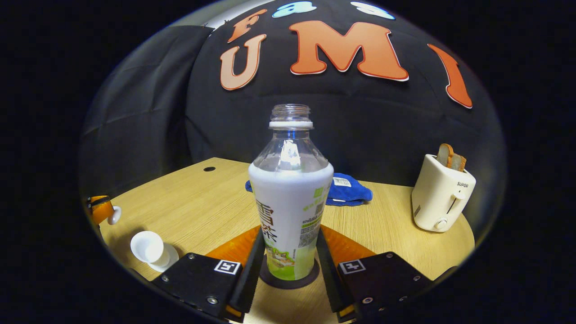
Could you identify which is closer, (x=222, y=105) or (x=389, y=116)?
(x=389, y=116)

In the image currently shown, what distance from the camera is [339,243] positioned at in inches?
3.96

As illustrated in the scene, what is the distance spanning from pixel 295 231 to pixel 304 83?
43.7cm

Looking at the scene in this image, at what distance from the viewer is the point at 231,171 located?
0.54 m

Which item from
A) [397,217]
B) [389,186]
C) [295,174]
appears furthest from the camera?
[389,186]

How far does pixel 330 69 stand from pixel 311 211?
0.42 metres

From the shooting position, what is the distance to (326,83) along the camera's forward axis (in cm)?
33.7

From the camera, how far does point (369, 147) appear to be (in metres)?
0.36

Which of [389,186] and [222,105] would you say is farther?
[222,105]

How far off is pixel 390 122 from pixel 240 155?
58.6 cm

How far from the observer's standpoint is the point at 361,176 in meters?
0.42

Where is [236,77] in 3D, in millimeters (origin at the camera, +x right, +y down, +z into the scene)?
(-228, -428, 470)

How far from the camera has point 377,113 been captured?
1.004ft

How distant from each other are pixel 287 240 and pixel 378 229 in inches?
9.47

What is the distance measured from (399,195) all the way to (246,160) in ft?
1.97

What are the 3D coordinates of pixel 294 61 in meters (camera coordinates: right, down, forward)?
(0.018, -0.379, 0.346)

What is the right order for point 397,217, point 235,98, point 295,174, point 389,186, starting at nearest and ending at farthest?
point 295,174, point 397,217, point 389,186, point 235,98

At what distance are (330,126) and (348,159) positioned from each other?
0.12 meters

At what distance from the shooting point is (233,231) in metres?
0.24

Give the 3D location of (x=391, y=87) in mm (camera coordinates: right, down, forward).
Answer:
(269, -236, 249)

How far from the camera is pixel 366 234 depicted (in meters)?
0.22

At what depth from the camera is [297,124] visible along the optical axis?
0.293ft

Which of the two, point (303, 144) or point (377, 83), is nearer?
point (303, 144)
